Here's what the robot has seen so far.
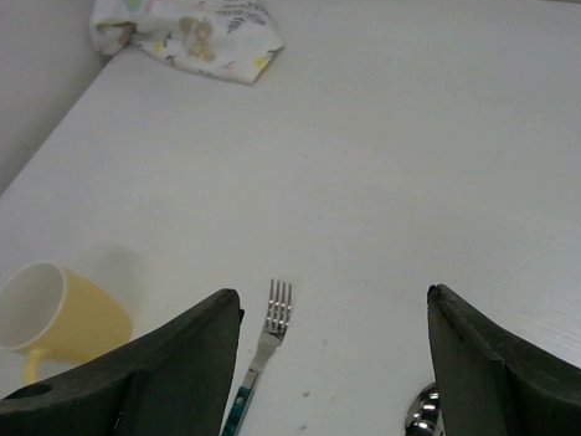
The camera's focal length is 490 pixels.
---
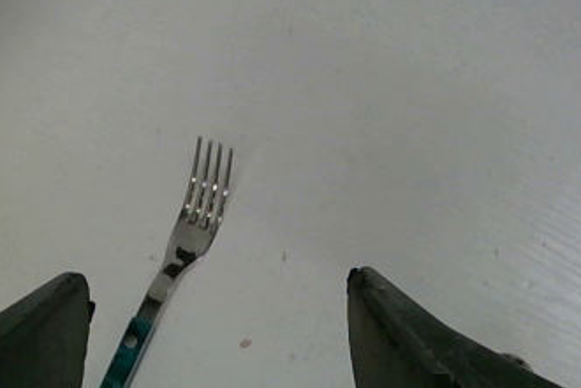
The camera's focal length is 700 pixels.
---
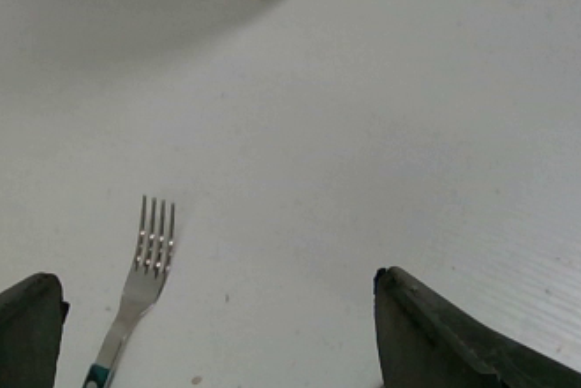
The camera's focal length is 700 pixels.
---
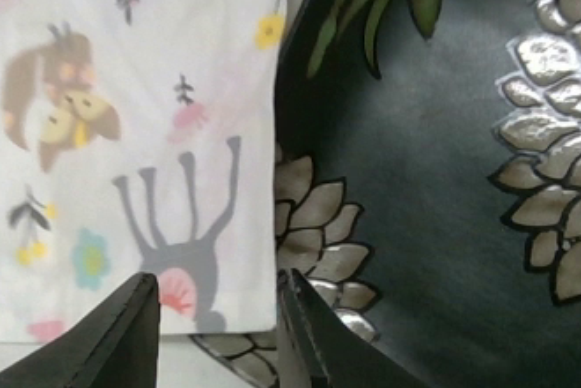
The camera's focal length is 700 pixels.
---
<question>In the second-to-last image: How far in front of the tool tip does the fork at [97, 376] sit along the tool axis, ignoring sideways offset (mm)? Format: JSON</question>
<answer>{"estimate_mm": 89}</answer>
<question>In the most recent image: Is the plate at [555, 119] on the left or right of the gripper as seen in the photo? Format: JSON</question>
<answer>{"estimate": "right"}</answer>
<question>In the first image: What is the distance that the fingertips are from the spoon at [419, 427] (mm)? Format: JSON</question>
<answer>{"estimate_mm": 255}</answer>
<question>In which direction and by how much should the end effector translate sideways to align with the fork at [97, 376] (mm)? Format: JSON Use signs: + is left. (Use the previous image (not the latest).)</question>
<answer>{"left_mm": 73}</answer>
